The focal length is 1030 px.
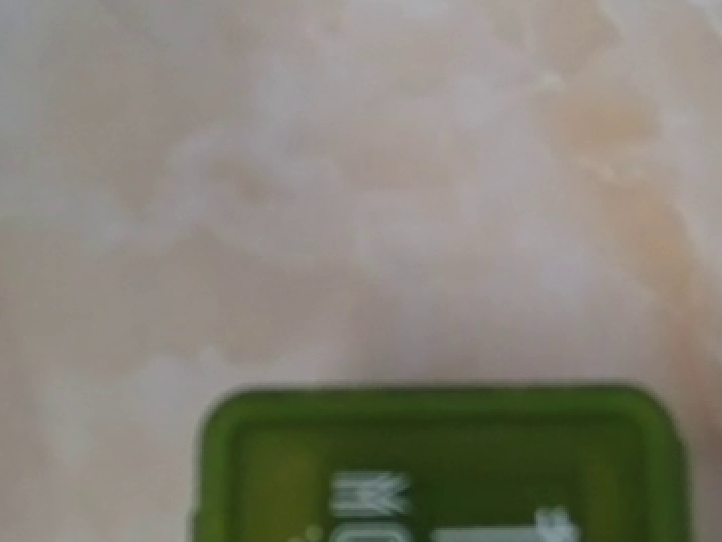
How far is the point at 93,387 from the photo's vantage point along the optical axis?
4.40 inches

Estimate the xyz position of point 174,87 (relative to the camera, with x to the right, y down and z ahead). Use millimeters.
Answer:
(-22, -22, 123)

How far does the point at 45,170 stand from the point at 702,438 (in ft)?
0.267

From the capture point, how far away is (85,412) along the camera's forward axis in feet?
0.364

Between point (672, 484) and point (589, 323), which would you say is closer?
point (672, 484)

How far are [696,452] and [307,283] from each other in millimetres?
46

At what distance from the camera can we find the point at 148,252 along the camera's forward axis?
0.116m

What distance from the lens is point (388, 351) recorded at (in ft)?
0.365

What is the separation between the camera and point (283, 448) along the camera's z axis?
83 mm

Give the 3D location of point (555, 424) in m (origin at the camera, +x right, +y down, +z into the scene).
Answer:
(0.016, 0.013, 0.082)

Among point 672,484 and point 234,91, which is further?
point 234,91

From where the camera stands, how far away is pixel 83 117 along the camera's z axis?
0.122 m

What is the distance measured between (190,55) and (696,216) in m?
0.063

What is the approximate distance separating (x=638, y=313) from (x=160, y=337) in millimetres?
53

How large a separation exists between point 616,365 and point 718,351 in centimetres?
1.2

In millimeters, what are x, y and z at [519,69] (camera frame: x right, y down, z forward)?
(19, -24, 121)

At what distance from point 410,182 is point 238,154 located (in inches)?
0.80

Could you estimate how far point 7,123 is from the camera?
0.123 meters

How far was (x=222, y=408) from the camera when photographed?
0.085m

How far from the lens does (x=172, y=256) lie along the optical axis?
116 mm

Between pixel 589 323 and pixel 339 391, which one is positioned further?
pixel 589 323
